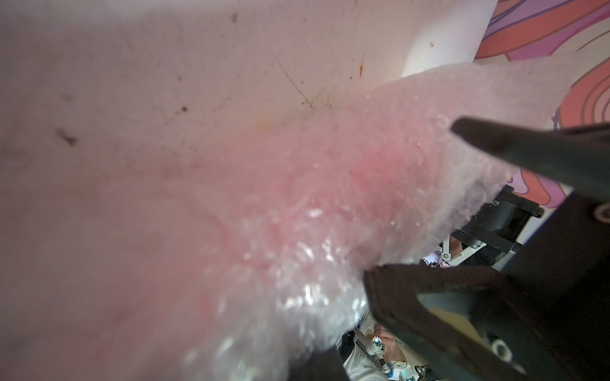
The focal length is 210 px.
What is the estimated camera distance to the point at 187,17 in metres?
0.051

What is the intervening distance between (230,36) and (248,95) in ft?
0.054

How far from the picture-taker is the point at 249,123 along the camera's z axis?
0.078 m

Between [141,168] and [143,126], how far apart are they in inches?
0.43

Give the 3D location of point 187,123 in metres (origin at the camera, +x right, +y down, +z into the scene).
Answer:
(-0.034, -0.017, 0.061)

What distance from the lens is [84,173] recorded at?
0.049 meters

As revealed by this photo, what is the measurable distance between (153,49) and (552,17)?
0.595 meters

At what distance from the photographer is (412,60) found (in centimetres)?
17.1

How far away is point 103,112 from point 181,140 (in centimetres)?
1.8

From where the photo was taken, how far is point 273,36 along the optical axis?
2.77 inches

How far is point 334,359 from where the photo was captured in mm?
62

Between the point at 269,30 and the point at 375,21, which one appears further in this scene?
the point at 375,21

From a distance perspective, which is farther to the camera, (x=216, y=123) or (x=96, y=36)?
(x=216, y=123)

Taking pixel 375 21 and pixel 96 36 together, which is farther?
pixel 375 21

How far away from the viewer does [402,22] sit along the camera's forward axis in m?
0.133

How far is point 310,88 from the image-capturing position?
0.095 metres

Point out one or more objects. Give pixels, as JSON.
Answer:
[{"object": "pink-red glow", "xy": [363, 171]}]

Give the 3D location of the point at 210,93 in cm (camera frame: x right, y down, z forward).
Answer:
(-2.8, -2.6, 6.3)
